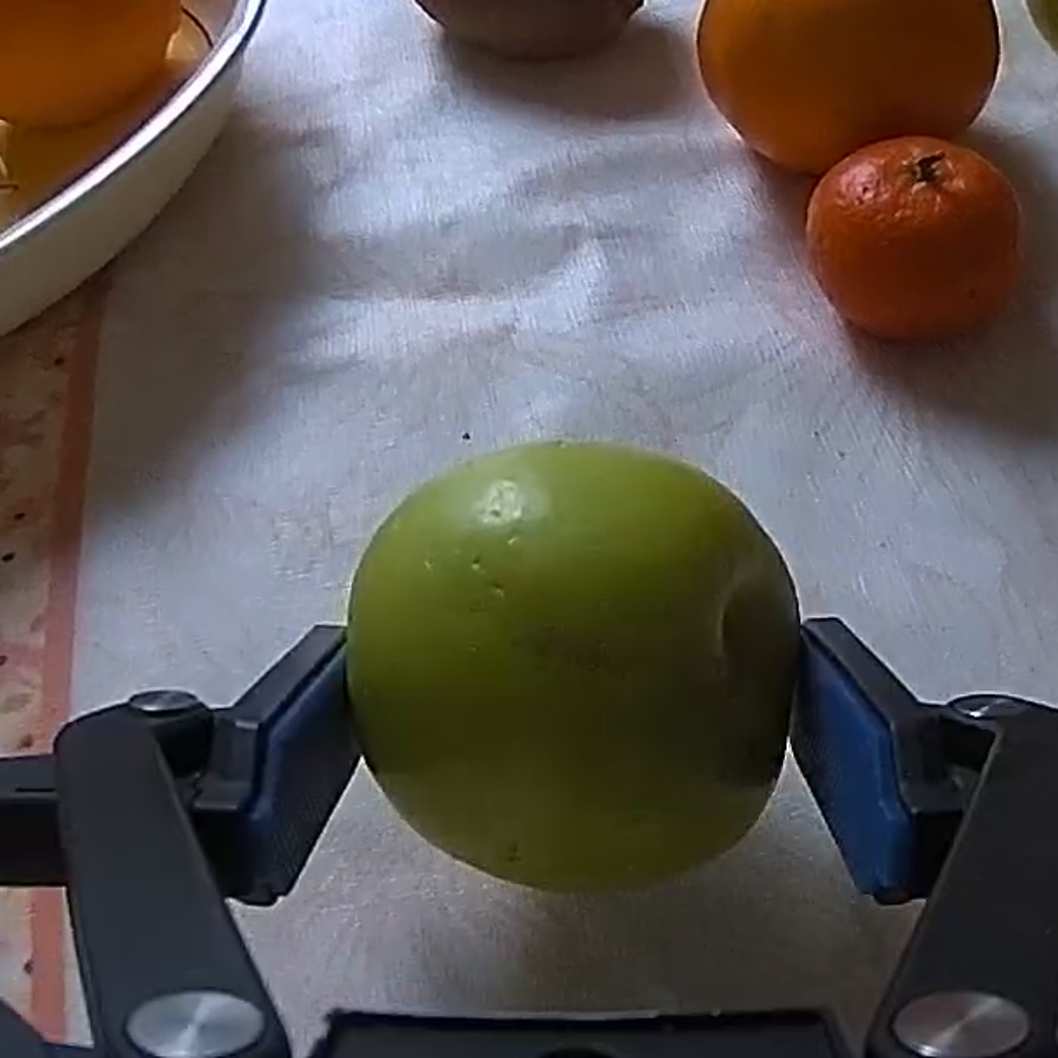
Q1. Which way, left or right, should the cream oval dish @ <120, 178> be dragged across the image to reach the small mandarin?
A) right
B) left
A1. A)

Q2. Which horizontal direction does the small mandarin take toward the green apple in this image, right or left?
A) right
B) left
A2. B)

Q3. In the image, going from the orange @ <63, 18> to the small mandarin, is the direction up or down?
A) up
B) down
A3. B)

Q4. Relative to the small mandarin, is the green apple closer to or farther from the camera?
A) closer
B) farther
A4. A)

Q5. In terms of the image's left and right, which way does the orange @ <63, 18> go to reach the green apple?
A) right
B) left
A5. A)

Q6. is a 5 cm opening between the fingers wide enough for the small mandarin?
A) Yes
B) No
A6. A)

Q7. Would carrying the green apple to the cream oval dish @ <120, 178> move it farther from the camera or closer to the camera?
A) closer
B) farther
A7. B)

